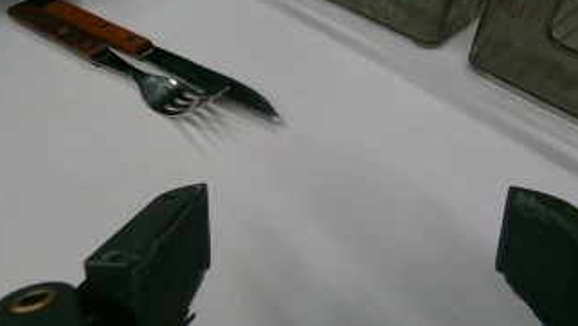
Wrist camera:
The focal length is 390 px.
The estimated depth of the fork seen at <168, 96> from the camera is 0.215 meters.
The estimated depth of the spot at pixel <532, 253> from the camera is 0.081 meters.
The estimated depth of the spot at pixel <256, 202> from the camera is 0.168 meters.
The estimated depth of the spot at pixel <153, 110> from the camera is 0.213 meters.
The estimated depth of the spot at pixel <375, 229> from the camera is 0.154 meters.
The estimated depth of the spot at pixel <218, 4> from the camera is 0.284 meters.
